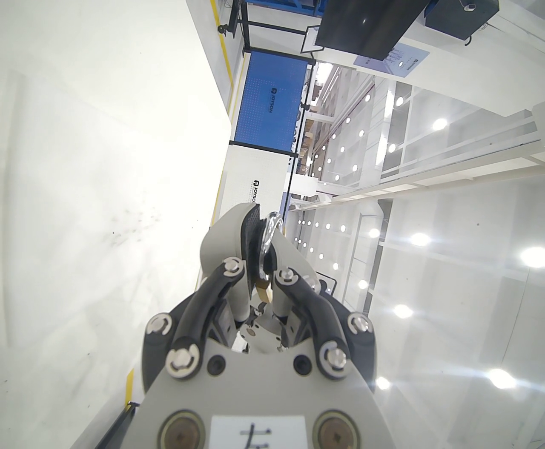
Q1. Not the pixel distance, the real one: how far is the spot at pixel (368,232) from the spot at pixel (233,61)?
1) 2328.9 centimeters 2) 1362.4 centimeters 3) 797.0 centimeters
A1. 3)

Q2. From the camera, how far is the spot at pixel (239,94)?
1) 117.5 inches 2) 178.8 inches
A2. 1)

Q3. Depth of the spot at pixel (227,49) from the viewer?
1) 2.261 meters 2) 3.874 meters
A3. 1)

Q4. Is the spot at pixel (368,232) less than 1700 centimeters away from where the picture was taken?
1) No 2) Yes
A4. 2)

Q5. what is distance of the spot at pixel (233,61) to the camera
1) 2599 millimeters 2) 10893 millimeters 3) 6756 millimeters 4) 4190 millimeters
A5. 1)

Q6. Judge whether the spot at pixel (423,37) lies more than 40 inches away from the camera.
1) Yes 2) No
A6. 1)

